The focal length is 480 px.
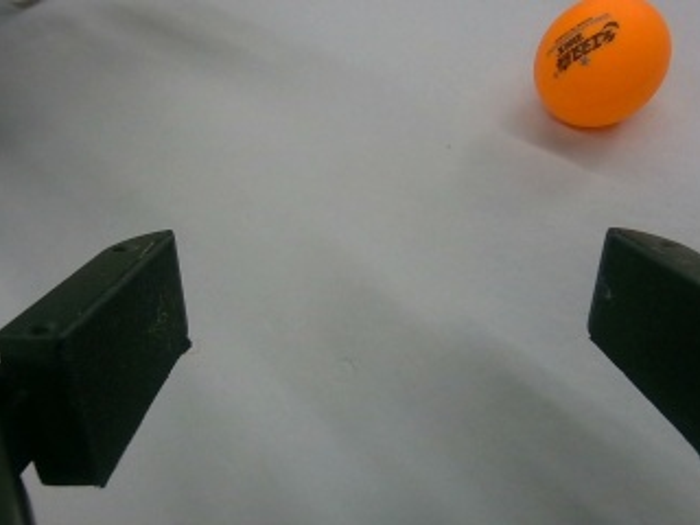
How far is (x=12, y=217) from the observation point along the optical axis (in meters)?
0.21

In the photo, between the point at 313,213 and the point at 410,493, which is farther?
the point at 313,213

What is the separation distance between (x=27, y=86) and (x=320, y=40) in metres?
0.17

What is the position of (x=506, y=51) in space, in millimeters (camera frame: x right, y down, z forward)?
(64, -86, 193)

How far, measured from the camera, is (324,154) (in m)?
0.19

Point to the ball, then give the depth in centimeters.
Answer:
[604,62], 13.7 centimeters

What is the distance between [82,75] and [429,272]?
0.23 m

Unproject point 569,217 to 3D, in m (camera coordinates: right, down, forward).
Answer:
(0.069, -0.014, 0.147)

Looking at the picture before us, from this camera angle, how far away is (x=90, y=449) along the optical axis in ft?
0.22

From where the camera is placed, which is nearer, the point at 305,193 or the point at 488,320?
the point at 488,320

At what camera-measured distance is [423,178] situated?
16.9 cm

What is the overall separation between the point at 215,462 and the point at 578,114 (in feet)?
0.51

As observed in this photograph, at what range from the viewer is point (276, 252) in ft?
0.55

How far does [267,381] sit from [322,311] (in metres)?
0.03

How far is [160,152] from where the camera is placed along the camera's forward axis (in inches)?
8.23

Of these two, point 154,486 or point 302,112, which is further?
point 302,112

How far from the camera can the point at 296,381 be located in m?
0.14

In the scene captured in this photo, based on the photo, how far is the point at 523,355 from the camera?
0.422 feet
